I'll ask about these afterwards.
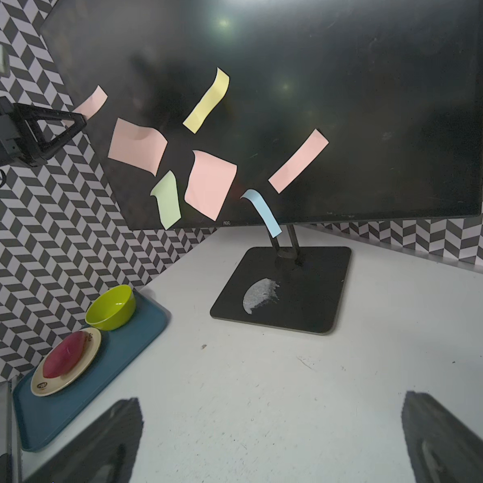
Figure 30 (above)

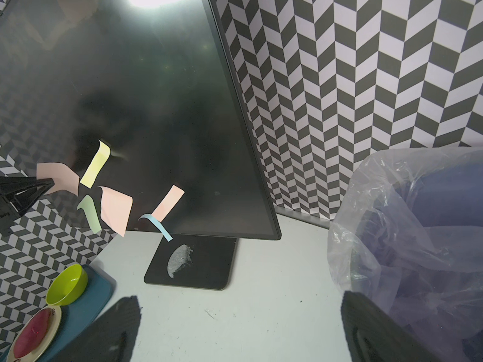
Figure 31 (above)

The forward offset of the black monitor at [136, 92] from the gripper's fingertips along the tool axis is 194 mm.
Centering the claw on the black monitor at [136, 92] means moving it 102 mm left and 65 mm up.
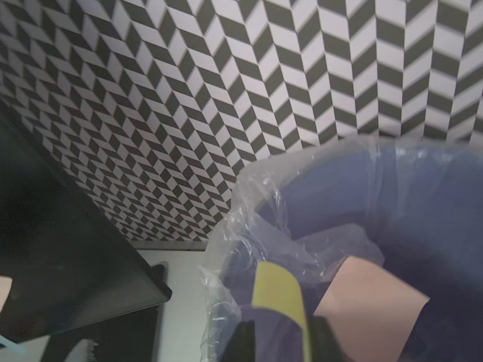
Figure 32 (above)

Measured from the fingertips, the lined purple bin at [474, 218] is 219 mm away.
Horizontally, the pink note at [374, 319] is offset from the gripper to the right.
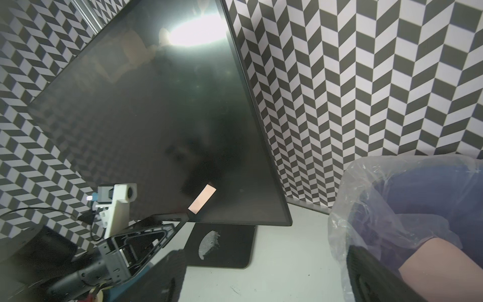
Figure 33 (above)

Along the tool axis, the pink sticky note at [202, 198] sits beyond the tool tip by 199 mm.
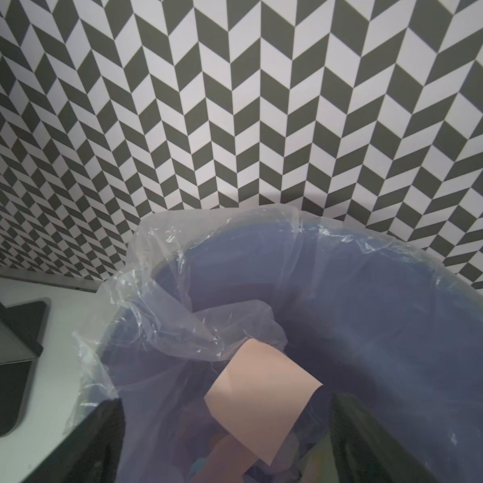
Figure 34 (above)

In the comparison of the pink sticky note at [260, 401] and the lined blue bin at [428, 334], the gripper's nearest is the pink sticky note.
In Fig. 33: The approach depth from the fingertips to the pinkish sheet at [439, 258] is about 72 mm.
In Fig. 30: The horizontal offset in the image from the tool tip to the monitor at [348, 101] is 87 mm right.
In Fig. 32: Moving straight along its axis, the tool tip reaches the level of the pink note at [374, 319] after 87 mm.
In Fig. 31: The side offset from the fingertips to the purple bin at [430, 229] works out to 203 mm right.
